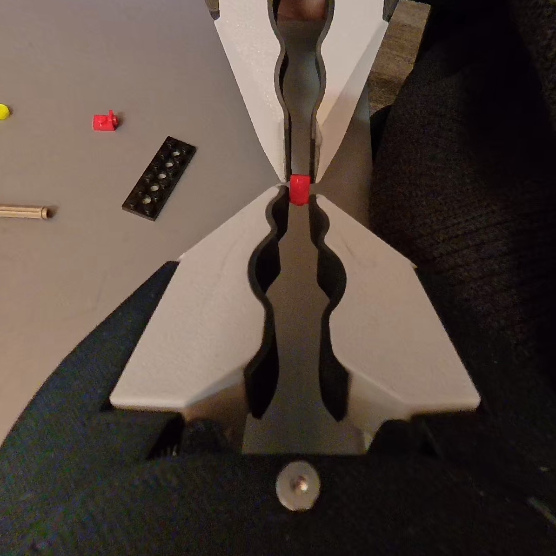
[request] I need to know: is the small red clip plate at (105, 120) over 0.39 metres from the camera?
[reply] no
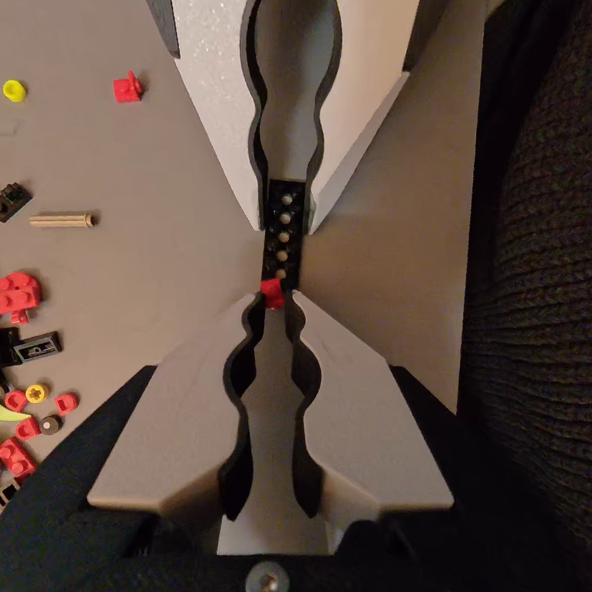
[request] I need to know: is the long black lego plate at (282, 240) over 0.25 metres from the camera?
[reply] no
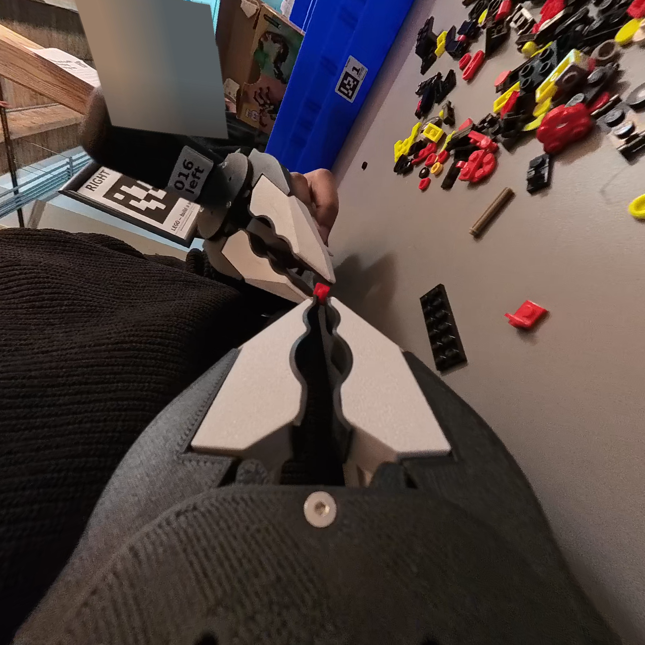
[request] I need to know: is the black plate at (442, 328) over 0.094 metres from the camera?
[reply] yes
